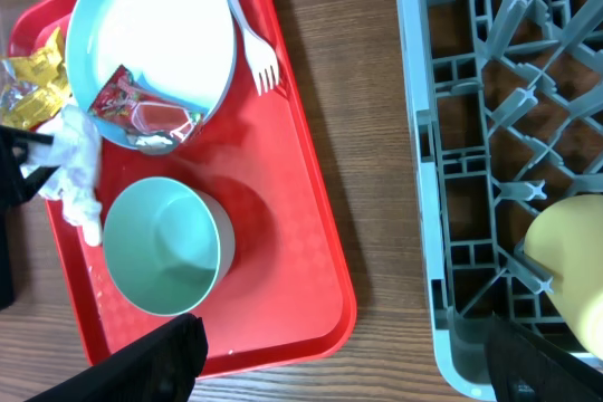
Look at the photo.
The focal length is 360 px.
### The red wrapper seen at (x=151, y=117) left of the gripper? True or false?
True

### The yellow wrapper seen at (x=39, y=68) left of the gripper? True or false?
True

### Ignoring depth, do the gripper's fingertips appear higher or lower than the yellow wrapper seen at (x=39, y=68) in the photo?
Lower

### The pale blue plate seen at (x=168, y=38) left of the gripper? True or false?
True

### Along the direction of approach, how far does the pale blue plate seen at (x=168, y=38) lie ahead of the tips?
30.7 cm

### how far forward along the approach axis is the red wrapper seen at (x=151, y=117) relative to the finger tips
23.9 cm

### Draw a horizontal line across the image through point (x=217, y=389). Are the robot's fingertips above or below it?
Above

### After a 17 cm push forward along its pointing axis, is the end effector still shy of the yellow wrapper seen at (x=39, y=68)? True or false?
True

